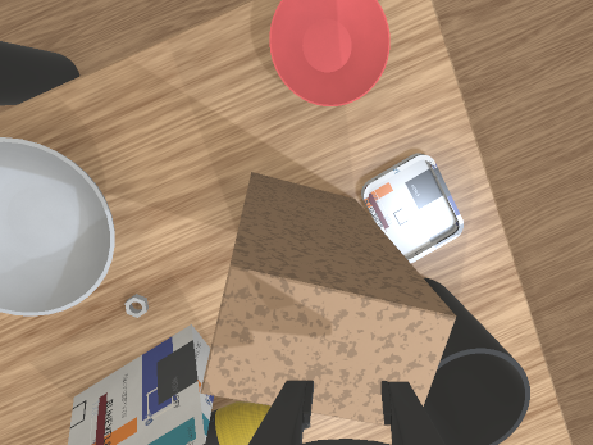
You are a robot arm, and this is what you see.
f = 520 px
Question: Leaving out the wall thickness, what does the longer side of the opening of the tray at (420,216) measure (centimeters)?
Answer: 7.0

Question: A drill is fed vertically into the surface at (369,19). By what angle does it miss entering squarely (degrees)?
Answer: 44

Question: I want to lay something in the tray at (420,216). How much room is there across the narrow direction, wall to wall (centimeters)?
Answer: 5.7

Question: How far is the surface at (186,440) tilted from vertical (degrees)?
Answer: 20

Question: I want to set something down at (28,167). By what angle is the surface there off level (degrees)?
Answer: 40

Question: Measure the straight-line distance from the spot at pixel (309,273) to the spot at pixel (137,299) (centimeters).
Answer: 27.6

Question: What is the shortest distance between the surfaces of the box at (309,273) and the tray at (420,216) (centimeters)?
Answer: 0.6

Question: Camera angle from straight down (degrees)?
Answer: 13

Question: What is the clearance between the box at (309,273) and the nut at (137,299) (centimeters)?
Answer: 9.4

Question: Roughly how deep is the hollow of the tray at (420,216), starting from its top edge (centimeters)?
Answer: 0.9

